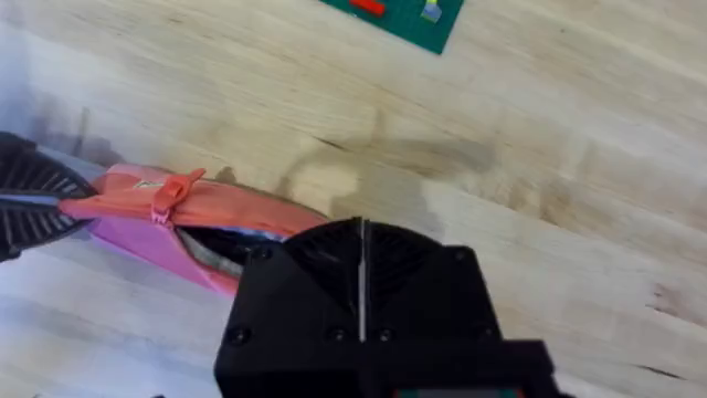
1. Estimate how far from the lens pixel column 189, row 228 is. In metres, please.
That's 0.294 m.
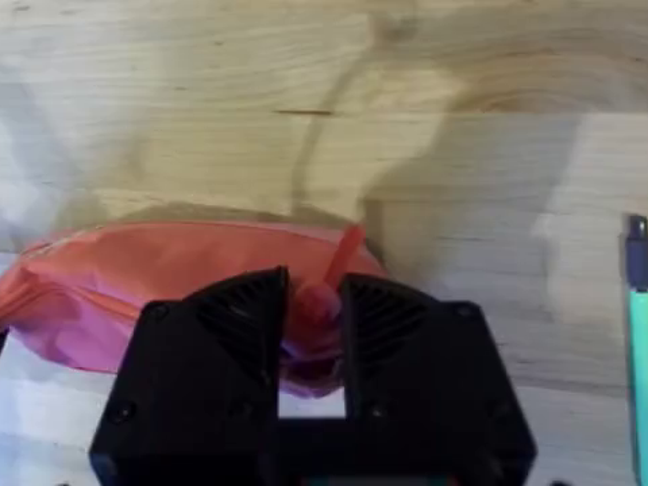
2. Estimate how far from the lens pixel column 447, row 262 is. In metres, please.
That's 0.253 m.
